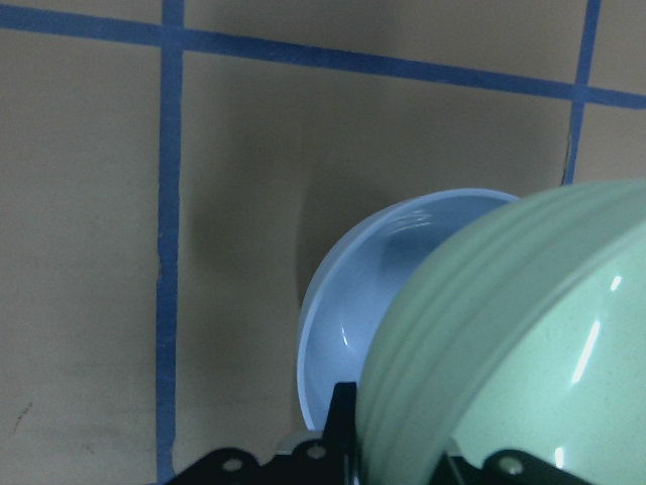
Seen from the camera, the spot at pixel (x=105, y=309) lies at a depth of 235 mm.
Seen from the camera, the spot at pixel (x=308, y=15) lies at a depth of 236 mm.
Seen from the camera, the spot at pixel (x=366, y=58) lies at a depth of 248 mm.
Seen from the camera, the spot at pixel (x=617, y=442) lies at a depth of 165 mm.
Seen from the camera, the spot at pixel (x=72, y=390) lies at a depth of 238 mm.
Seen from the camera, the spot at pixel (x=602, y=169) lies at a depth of 305 mm.
